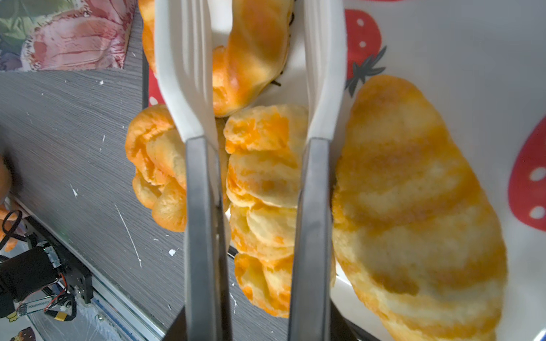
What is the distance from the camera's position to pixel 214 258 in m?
0.06

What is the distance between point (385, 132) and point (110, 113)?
25.6cm

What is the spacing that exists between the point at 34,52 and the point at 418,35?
226 mm

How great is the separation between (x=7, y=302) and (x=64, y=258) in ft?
0.25

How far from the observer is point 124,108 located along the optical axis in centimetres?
22.6

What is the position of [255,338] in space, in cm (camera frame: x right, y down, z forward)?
(-1.7, 14.4, 23.2)

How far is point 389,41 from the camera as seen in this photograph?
0.390 feet

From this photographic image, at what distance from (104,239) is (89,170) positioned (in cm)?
9.3

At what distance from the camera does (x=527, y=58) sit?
10.1cm

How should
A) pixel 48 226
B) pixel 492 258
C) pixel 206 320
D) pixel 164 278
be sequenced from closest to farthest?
pixel 206 320
pixel 492 258
pixel 164 278
pixel 48 226

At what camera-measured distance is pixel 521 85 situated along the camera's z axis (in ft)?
0.34

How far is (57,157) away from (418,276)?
0.42 meters

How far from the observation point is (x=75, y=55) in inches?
6.64

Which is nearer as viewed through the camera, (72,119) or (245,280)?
(245,280)

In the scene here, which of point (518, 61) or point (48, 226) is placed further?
point (48, 226)

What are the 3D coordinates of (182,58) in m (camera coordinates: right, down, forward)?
(-0.028, -0.032, 0.072)

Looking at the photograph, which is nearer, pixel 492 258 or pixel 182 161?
pixel 492 258

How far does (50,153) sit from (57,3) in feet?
0.89

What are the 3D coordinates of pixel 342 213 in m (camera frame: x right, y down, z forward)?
(0.033, 0.019, 0.119)

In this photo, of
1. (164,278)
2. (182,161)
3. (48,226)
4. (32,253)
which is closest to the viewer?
(182,161)

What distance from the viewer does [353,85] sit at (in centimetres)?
13.2

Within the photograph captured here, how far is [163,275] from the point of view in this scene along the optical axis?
27.7 cm

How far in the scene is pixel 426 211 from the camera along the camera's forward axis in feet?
0.32
